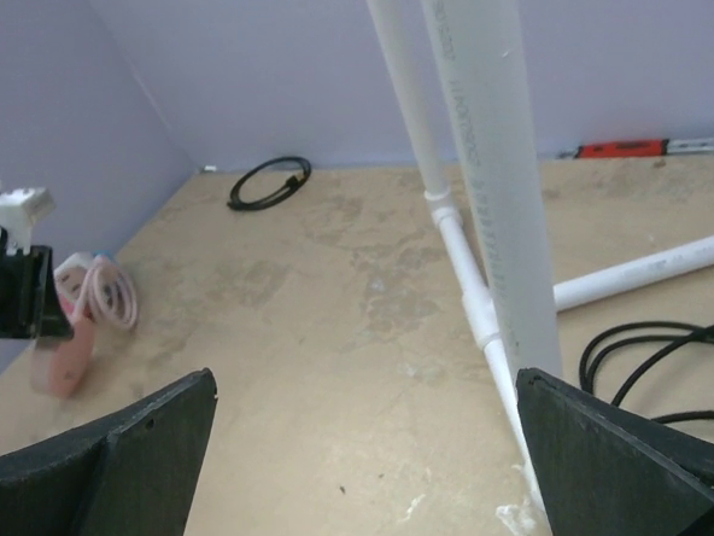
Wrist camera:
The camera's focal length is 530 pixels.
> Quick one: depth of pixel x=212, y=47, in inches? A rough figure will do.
33 inches from the camera.
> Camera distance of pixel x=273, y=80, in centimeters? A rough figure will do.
Maybe 83 centimeters.
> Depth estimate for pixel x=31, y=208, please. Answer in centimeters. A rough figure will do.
Maybe 54 centimeters.
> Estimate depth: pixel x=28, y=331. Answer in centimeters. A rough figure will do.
Maybe 53 centimeters.
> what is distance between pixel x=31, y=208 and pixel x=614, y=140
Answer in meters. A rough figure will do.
They're about 0.68 meters apart.
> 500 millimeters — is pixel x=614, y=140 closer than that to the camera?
no
